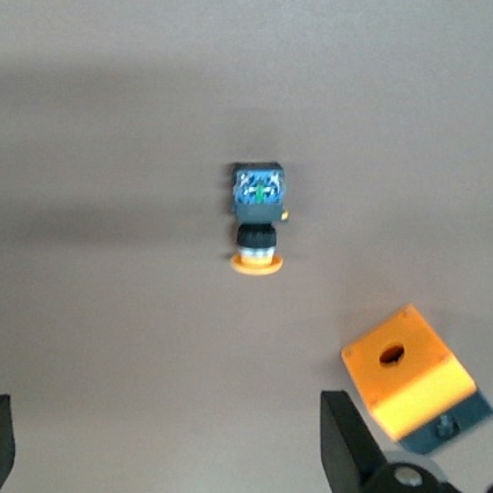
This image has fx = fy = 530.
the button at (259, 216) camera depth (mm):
372
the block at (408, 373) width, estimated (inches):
3
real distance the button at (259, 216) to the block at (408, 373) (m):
0.16
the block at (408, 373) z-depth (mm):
373
